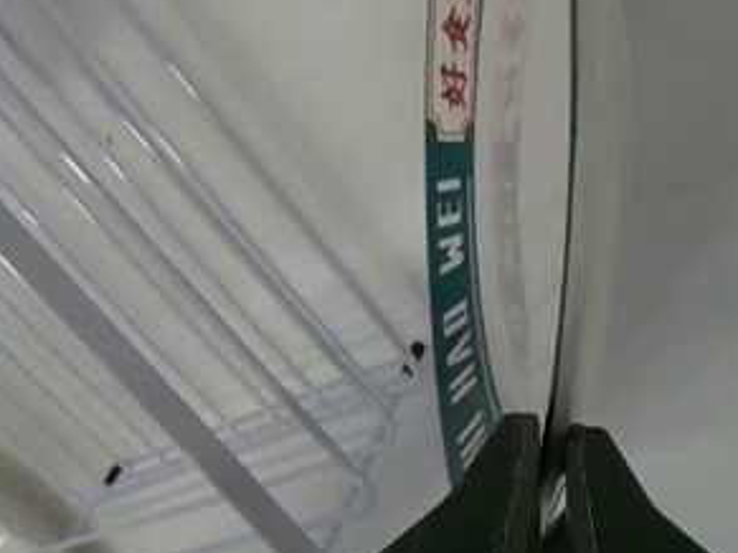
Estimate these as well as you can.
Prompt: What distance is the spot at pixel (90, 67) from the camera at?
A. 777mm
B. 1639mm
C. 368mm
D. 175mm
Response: C.

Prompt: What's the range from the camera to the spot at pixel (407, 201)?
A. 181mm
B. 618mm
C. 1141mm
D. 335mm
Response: D.

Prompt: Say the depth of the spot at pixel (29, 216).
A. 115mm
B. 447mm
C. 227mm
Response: B.

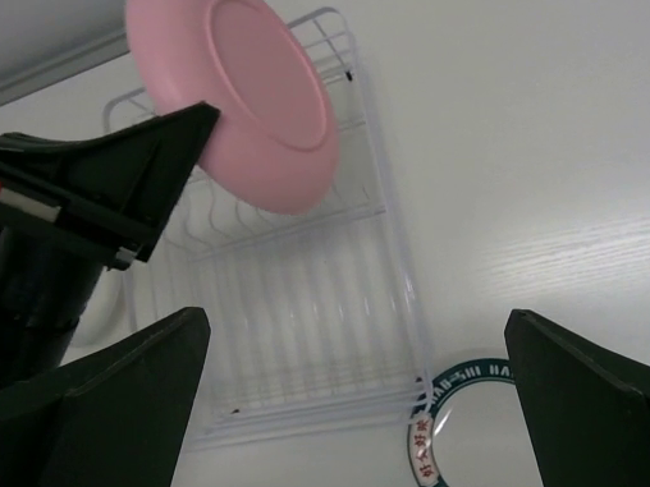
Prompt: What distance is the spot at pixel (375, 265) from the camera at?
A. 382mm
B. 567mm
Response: B.

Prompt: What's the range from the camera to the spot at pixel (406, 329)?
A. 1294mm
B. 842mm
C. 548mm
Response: C.

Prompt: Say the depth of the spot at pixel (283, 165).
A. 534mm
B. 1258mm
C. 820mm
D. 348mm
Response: D.

